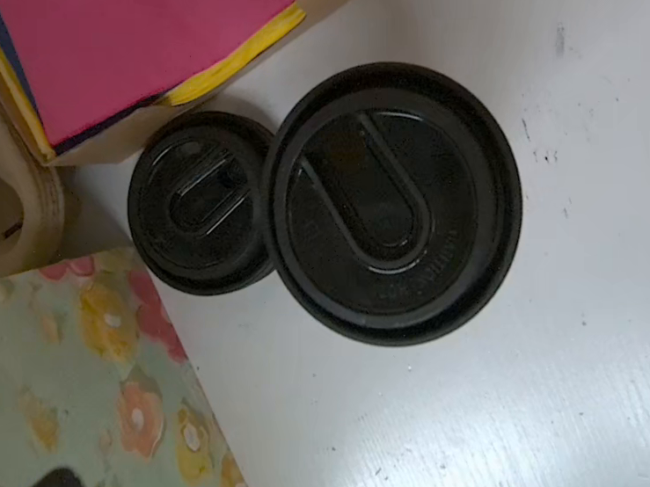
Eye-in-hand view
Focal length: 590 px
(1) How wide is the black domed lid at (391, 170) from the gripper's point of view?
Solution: About 82 mm, judging by the image.
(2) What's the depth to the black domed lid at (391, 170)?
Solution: Maybe 189 mm.
